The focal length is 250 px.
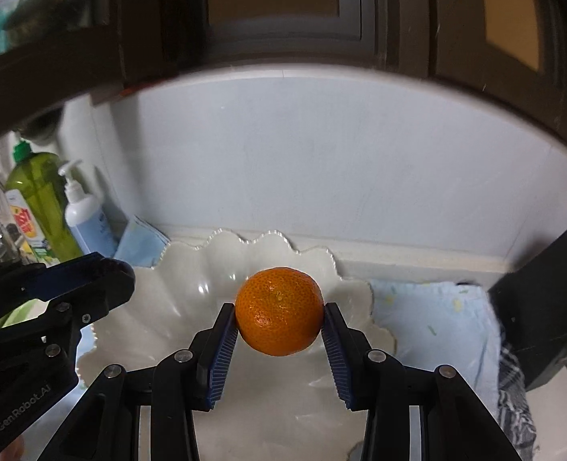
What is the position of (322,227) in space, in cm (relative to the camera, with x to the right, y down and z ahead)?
(4.5, -0.3, 28.6)

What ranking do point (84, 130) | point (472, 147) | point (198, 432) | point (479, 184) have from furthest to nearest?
point (84, 130) → point (479, 184) → point (472, 147) → point (198, 432)

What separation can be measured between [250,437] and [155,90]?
1.143 ft

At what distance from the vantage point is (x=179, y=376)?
0.063m

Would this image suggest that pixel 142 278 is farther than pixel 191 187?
No

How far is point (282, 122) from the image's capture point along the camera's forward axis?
21.9 cm

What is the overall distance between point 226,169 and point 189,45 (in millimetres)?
240

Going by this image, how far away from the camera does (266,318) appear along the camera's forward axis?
0.330 feet

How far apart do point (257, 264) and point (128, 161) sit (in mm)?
214

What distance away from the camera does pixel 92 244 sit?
0.900 ft

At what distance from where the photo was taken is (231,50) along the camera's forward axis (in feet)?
0.949

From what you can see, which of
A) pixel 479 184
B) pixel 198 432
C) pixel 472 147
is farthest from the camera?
pixel 479 184

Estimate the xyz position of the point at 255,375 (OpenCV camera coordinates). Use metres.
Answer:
(-0.027, 0.141, 0.210)

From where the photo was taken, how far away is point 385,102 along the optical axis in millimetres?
189

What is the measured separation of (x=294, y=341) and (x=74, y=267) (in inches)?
4.95

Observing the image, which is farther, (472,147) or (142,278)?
(142,278)

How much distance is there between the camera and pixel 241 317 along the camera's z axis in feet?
0.348

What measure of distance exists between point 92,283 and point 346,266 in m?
0.266

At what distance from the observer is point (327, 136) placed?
22.0 cm

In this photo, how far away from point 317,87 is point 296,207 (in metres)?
0.131

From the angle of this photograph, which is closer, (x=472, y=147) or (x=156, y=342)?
(x=472, y=147)

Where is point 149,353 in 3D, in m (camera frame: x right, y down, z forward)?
(-0.143, 0.130, 0.212)

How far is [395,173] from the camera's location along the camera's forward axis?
0.230m
